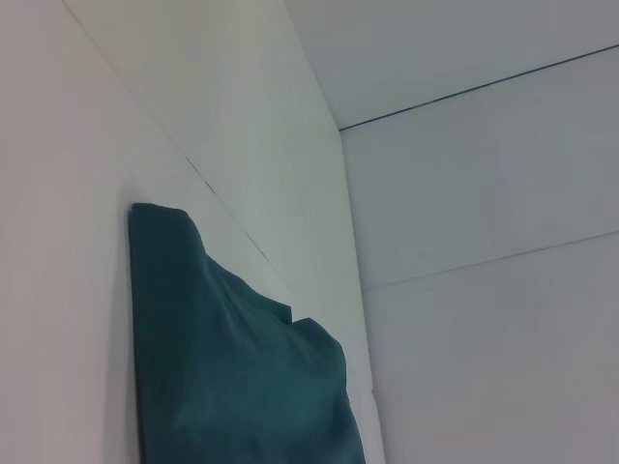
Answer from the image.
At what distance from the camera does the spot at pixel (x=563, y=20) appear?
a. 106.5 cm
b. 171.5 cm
a.
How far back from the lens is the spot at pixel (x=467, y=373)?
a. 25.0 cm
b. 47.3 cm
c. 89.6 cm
c.
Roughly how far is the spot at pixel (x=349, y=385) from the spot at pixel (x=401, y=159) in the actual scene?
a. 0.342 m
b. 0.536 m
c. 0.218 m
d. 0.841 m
b.
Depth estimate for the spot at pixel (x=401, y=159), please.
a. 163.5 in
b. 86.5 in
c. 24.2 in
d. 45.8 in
d.
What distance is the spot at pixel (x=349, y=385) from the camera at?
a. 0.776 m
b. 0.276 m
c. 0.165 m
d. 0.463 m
a.
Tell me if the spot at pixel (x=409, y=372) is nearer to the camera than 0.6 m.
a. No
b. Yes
a.
